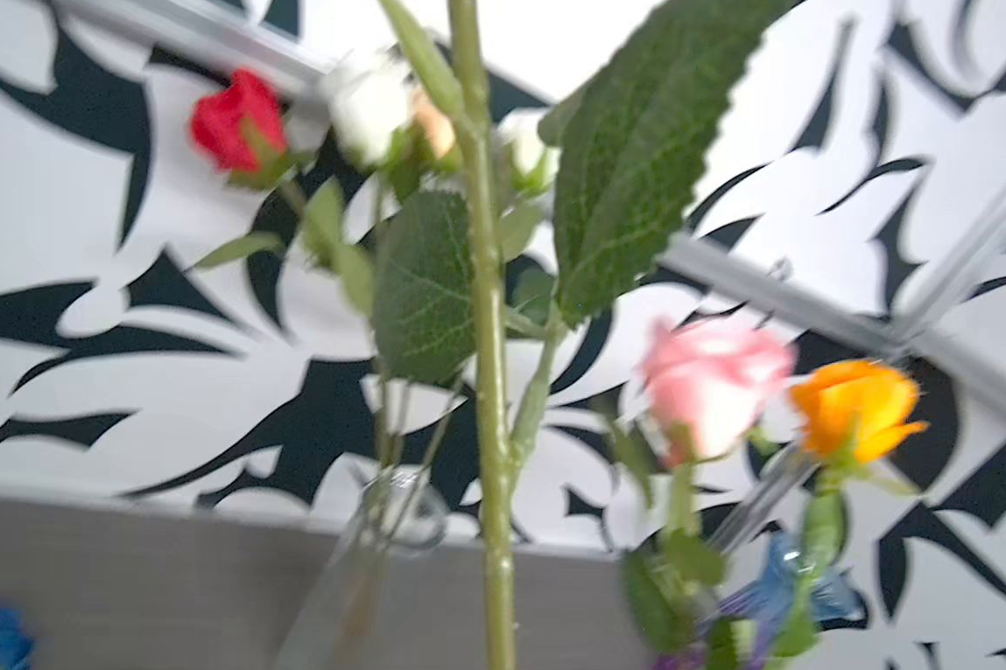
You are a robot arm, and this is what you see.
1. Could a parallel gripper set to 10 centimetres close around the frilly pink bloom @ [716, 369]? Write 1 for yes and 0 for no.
1
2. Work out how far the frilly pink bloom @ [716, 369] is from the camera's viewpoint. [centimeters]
23.8
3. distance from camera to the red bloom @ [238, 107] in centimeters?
36.0
